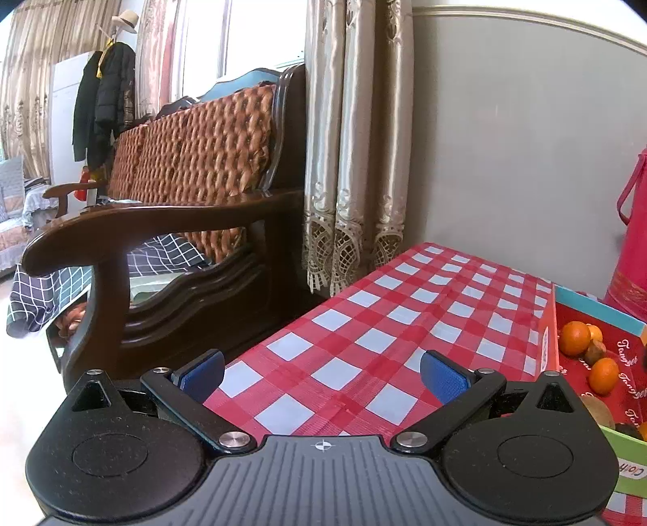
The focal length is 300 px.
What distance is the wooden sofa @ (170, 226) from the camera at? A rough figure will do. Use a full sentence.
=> The distance from the camera to the wooden sofa @ (170, 226) comes out to 0.44 m.
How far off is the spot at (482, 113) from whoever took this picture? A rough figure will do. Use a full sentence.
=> The distance between the lens and the spot at (482, 113) is 0.48 m.
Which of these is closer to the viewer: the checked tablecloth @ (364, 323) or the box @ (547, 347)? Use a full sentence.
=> Between the box @ (547, 347) and the checked tablecloth @ (364, 323), the nearer to the camera turns out to be the box.
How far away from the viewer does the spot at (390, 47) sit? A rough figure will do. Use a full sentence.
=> The depth of the spot at (390, 47) is 0.46 m.
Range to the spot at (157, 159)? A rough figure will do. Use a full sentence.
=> The distance between the lens and the spot at (157, 159) is 1.02 m.
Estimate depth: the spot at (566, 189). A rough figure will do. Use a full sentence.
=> The camera is separated from the spot at (566, 189) by 0.42 m.
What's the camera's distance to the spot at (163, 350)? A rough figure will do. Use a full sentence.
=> Along the camera's viewing axis, the spot at (163, 350) is 0.52 m out.
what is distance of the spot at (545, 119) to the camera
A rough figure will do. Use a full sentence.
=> The distance between the lens and the spot at (545, 119) is 0.40 m.
